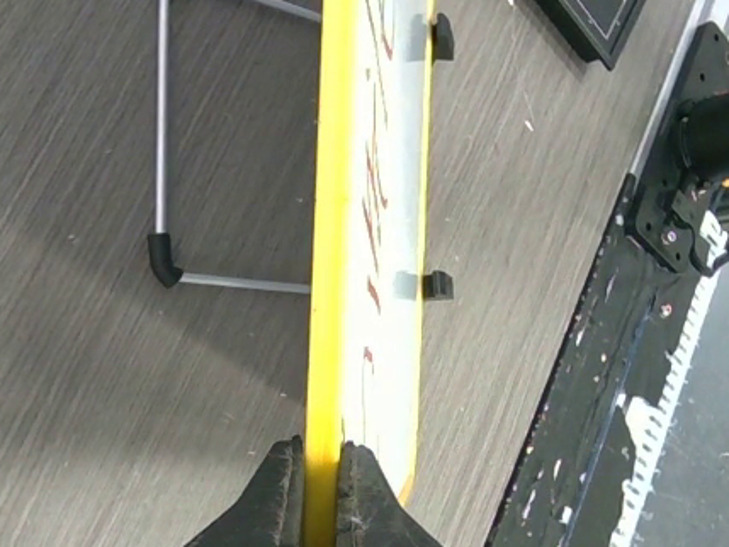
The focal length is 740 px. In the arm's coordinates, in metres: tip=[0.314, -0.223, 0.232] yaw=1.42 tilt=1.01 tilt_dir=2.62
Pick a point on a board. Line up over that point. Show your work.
Board: pixel (356, 282)
Where the gripper would land: (87, 428)
Gap right in the picture ≈ 0.003 m
Gap up in the picture ≈ 0.035 m
Picture right, in the arm's axes = (cos(yaw), sin(yaw)) = (cos(1.42), sin(1.42)) = (0.150, 0.989)
Picture up, in the arm's axes = (-sin(yaw), cos(yaw)) = (-0.989, 0.150)
Move = gap right × picture right + gap up × picture up = 0.003 × (0.150, 0.989) + 0.035 × (-0.989, 0.150) = (-0.034, 0.008) m
New position = tip + move = (0.314, -0.223) + (-0.034, 0.008) = (0.280, -0.215) m
Length of the move = √((-0.034)² + 0.008²) = 0.035 m
Lined up before moving (within 0.02 m)? 0.035 ≥ 0.02, so no
